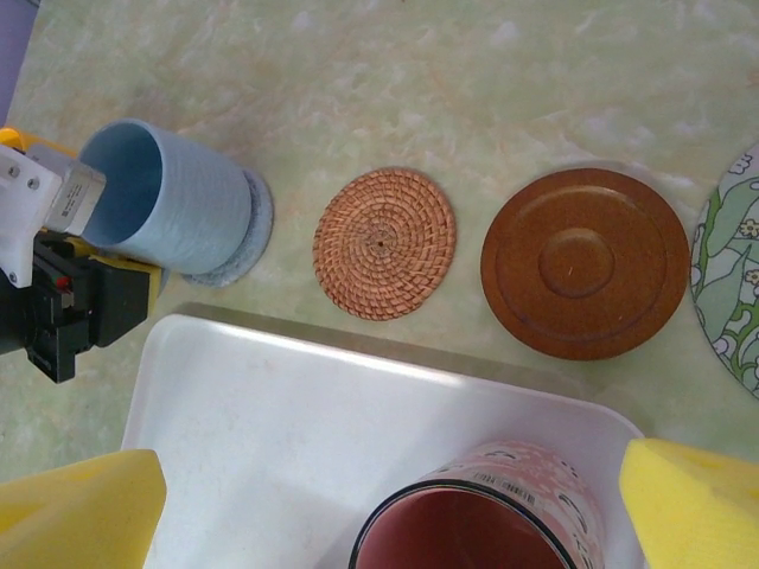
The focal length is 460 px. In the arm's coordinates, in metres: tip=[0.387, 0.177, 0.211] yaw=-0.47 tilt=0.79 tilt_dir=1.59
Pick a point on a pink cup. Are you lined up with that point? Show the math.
Pink cup: at (480, 510)
Going straight down, the gripper lands at: (537, 419)
Gap right in the image ≈ -0.035 m
Gap up in the image ≈ -0.048 m
Image right, in the arm's axes = (cos(yaw), sin(yaw)) = (cos(-0.47), sin(-0.47)) = (0.892, -0.453)
Image up, in the arm's axes = (-sin(yaw), cos(yaw)) = (0.453, 0.892)
Move = gap right × image right + gap up × image up = -0.035 × (0.892, -0.453) + (-0.048) × (0.453, 0.892) = (-0.053, -0.027) m
Target = tip + move = (0.387, 0.177) + (-0.053, -0.027) = (0.334, 0.150) m
Length of the move = √((-0.053)² + (-0.027)²) = 0.059 m
Lined up (within 0.02 m)? 0.059 ≥ 0.02, so no
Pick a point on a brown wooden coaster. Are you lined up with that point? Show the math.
Brown wooden coaster: at (584, 263)
Going straight down, the gripper lands at: (537, 419)
Gap right in the image ≈ 0.034 m
Gap up in the image ≈ 0.086 m
Image right, in the arm's axes = (cos(yaw), sin(yaw)) = (cos(-0.47), sin(-0.47)) = (0.892, -0.453)
Image up, in the arm's axes = (-sin(yaw), cos(yaw)) = (0.453, 0.892)
Move = gap right × image right + gap up × image up = 0.034 × (0.892, -0.453) + 0.086 × (0.453, 0.892) = (0.069, 0.061) m
Target = tip + move = (0.387, 0.177) + (0.069, 0.061) = (0.456, 0.238) m
Length of the move = √(0.069² + 0.061²) = 0.092 m
Lined up (within 0.02 m)? 0.092 ≥ 0.02, so no
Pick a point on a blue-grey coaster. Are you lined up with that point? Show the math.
Blue-grey coaster: at (252, 231)
Going straight down, the gripper lands at: (537, 419)
Gap right in the image ≈ -0.205 m
Gap up in the image ≈ 0.147 m
Image right, in the arm's axes = (cos(yaw), sin(yaw)) = (cos(-0.47), sin(-0.47)) = (0.892, -0.453)
Image up, in the arm's axes = (-sin(yaw), cos(yaw)) = (0.453, 0.892)
Move = gap right × image right + gap up × image up = -0.205 × (0.892, -0.453) + 0.147 × (0.453, 0.892) = (-0.116, 0.224) m
Target = tip + move = (0.387, 0.177) + (-0.116, 0.224) = (0.271, 0.401) m
Length of the move = √((-0.116)² + 0.224²) = 0.252 m
Lined up (within 0.02 m)? 0.252 ≥ 0.02, so no
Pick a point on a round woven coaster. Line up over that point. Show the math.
Round woven coaster: at (384, 243)
Going straight down, the gripper lands at: (537, 419)
Gap right in the image ≈ -0.089 m
Gap up in the image ≈ 0.118 m
Image right, in the arm's axes = (cos(yaw), sin(yaw)) = (cos(-0.47), sin(-0.47)) = (0.892, -0.453)
Image up, in the arm's axes = (-sin(yaw), cos(yaw)) = (0.453, 0.892)
Move = gap right × image right + gap up × image up = -0.089 × (0.892, -0.453) + 0.118 × (0.453, 0.892) = (-0.026, 0.146) m
Target = tip + move = (0.387, 0.177) + (-0.026, 0.146) = (0.361, 0.323) m
Length of the move = √((-0.026)² + 0.146²) = 0.148 m
Lined up before the move (within 0.02 m)? 0.148 ≥ 0.02, so no
